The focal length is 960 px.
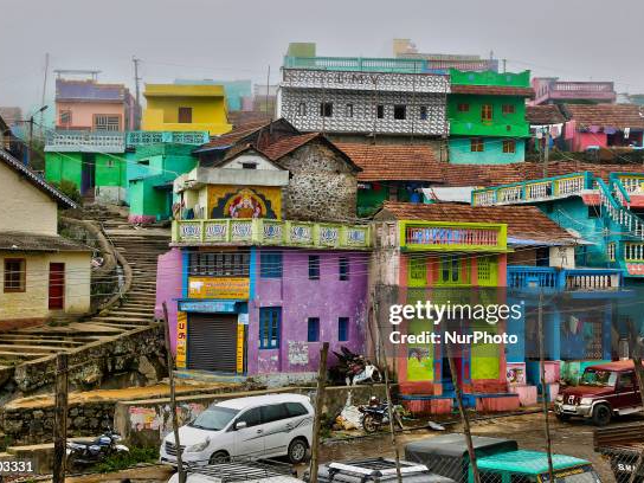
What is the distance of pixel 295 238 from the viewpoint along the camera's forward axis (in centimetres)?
2816

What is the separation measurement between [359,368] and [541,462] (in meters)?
12.8

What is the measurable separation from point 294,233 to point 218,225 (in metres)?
2.24

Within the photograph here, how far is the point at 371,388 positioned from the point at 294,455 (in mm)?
5812

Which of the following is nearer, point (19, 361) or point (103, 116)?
point (19, 361)

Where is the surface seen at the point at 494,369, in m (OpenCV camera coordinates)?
(5.23, 3.90, 29.10)

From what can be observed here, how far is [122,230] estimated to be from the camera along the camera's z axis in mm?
39276

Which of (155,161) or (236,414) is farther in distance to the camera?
(155,161)

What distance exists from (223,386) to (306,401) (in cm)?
503

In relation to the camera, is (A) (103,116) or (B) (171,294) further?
(A) (103,116)

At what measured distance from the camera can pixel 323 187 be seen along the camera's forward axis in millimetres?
36129

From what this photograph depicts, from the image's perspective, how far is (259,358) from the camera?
90.4ft

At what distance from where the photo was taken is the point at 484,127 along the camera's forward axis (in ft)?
169

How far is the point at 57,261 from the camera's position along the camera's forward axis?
30.7m

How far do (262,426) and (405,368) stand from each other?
8.24 metres

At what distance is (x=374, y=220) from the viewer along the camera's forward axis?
98.2 feet

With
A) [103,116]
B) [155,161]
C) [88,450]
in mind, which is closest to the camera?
[88,450]

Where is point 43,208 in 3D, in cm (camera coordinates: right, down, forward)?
(-916, -107, 3131)

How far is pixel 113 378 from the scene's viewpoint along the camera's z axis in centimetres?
2738

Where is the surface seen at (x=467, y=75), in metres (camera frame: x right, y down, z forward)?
(7.90, -9.06, 52.23)

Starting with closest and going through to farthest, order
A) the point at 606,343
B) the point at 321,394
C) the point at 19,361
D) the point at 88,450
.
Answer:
the point at 321,394, the point at 88,450, the point at 19,361, the point at 606,343

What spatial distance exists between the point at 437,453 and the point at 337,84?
3475cm

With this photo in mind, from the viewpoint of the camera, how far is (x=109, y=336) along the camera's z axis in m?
28.1
